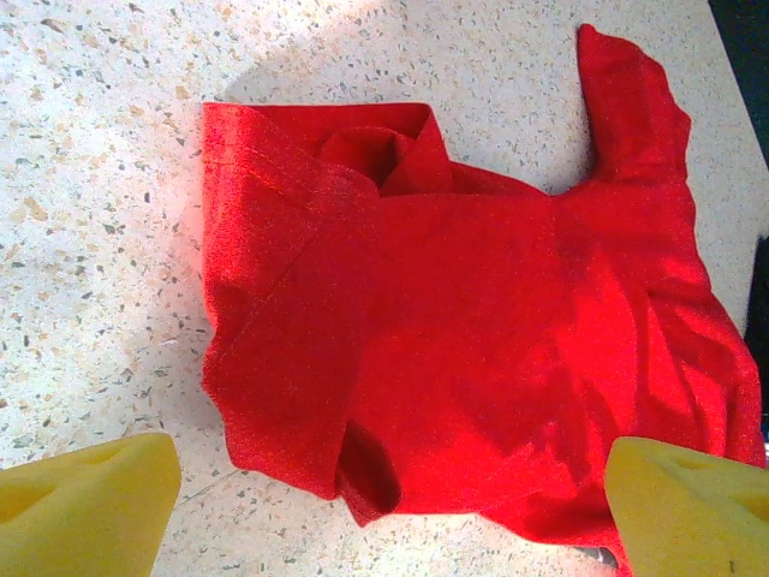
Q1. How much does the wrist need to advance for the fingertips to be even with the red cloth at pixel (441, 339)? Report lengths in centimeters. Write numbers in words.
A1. Eight centimetres.

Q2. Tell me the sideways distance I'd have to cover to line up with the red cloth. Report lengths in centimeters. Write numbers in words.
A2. Two centimetres right.

